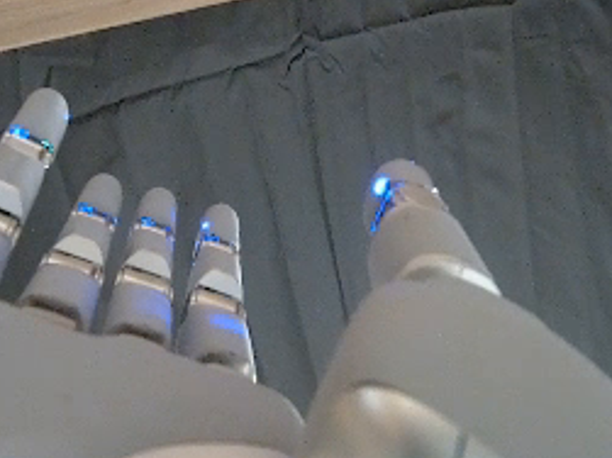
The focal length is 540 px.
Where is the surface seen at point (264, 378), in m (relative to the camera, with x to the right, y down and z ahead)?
(-0.075, 0.229, 0.906)

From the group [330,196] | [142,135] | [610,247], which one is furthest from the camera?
[610,247]

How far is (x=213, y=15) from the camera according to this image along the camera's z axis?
755 millimetres

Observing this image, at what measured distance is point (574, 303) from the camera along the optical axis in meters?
1.12

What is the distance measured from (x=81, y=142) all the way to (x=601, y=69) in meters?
0.93

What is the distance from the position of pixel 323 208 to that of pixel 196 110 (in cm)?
25.7

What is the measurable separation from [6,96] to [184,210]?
28.4 centimetres

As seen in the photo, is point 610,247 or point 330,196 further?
point 610,247

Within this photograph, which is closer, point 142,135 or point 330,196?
point 142,135

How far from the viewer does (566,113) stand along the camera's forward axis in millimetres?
1047

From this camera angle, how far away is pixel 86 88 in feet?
2.30

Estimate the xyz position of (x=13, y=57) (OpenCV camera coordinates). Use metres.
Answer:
(-0.385, -0.209, 0.657)

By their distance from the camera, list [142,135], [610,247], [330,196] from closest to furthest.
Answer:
[142,135]
[330,196]
[610,247]

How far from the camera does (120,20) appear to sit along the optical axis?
24.00 inches

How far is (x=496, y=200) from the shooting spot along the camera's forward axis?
3.345 feet

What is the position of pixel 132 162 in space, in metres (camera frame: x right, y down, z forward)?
(-0.252, -0.090, 0.749)

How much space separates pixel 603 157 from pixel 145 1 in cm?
90.7

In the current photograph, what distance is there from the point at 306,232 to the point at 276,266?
0.231ft

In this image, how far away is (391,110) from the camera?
90.5 centimetres

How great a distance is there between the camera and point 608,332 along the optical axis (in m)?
1.16

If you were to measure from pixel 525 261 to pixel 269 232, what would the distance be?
50.6 cm

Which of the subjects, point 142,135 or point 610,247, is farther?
point 610,247

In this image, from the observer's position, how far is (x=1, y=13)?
464mm
